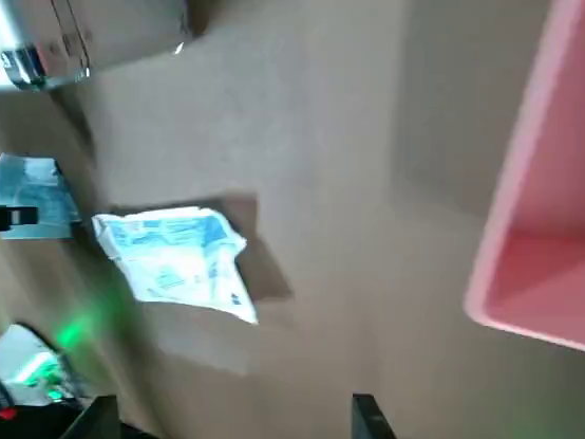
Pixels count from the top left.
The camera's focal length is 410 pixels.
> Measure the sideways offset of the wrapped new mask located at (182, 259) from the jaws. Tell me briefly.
It's 8.3 centimeters left.
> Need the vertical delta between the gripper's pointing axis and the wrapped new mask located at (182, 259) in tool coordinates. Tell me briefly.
Moving 1.4 centimeters up aligns it.
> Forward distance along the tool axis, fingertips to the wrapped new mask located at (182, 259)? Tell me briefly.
Roughly 31.6 centimeters.
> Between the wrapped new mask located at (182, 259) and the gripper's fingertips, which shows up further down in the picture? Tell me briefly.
In the picture, the gripper's fingertips appear further down.
